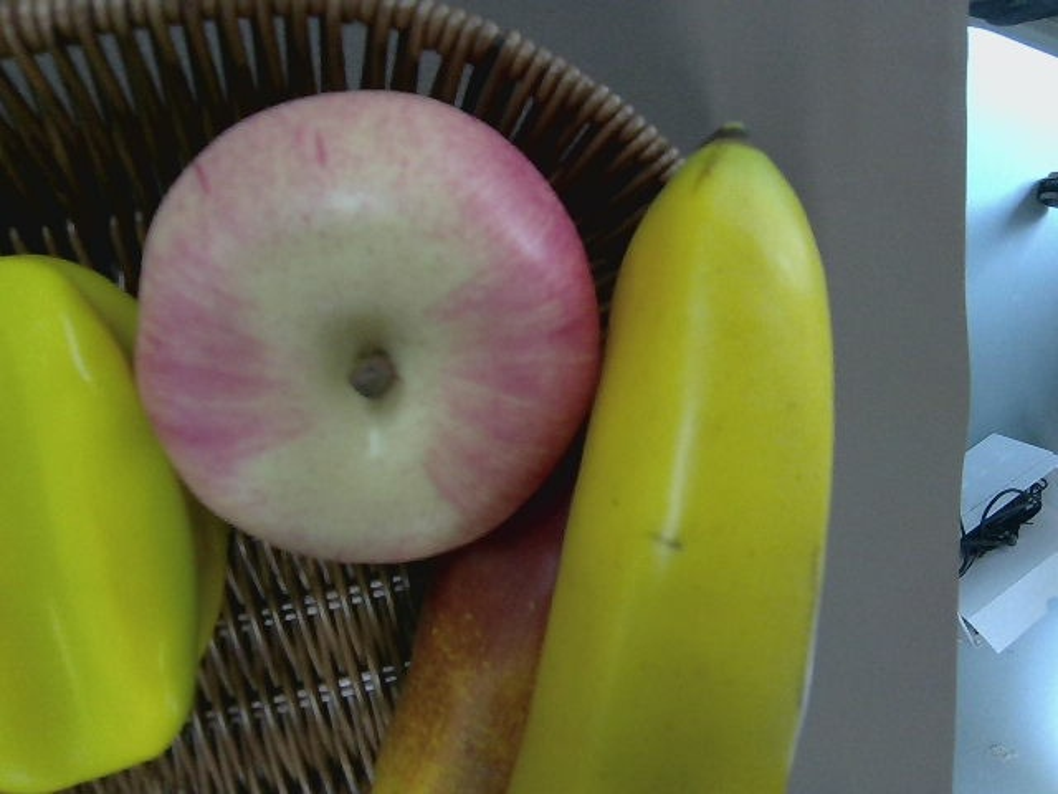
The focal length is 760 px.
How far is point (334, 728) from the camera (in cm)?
20.4
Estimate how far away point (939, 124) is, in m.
0.209
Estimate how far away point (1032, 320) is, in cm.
113.7
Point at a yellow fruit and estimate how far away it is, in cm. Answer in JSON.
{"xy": [678, 657], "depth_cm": 10.7}
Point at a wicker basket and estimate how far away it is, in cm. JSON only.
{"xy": [116, 86], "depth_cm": 14.3}
